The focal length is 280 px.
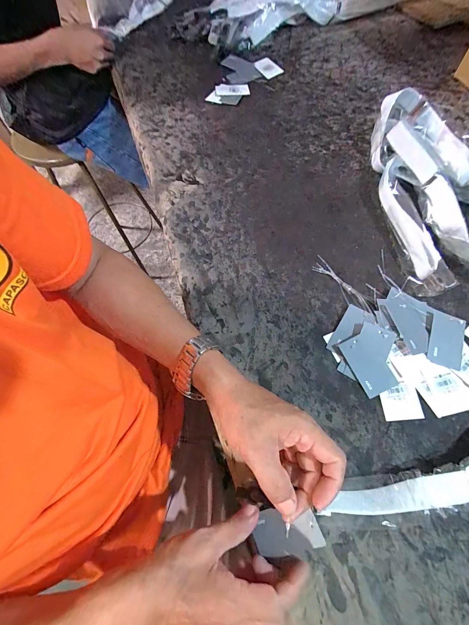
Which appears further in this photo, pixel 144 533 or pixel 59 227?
pixel 144 533

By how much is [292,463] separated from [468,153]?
1.857ft

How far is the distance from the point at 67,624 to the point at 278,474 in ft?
0.654

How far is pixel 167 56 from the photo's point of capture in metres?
0.681

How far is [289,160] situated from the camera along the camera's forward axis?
52.2 cm

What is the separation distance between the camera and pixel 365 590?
25.4 cm

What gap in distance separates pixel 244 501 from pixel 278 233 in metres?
0.366

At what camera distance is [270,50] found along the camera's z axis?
675mm

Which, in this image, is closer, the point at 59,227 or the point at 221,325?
the point at 59,227

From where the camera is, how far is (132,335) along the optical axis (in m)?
0.322

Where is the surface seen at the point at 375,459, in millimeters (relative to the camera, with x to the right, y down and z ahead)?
(155, 162, 304)

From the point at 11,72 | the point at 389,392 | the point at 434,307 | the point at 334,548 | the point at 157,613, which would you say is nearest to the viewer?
the point at 157,613

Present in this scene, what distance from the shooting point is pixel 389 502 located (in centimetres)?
26.6

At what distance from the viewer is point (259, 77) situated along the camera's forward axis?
2.070 feet

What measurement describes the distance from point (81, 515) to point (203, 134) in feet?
2.090

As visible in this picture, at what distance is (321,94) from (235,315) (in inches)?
21.39

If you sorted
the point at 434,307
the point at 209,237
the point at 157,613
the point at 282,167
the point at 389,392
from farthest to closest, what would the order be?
the point at 282,167
the point at 209,237
the point at 434,307
the point at 389,392
the point at 157,613

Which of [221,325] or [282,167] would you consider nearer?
[221,325]

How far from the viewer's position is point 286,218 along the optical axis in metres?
0.466

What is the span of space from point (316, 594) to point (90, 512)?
9.48 inches

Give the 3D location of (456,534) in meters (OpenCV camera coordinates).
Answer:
(0.218, 0.218, 0.268)

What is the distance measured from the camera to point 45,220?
25.7cm

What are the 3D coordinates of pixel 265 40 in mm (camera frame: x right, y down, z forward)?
(75, -638, 677)
